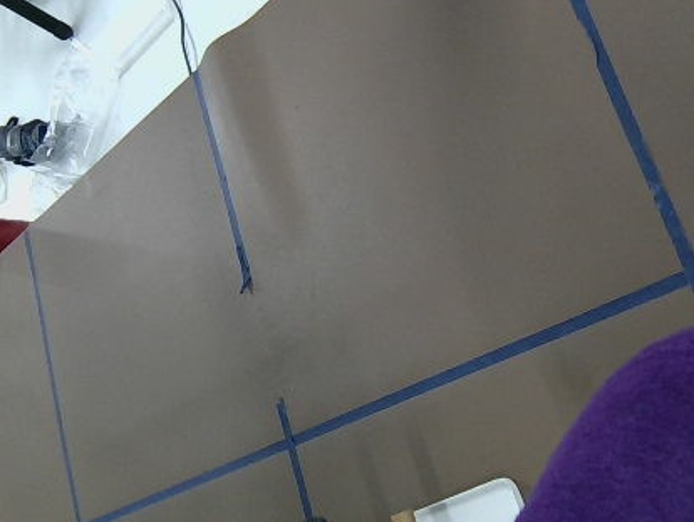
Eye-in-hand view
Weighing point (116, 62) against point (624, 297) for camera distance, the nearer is point (624, 297).
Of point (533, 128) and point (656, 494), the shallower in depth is point (656, 494).
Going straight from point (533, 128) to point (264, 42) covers 0.321 m.
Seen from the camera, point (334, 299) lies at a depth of 0.693 m.
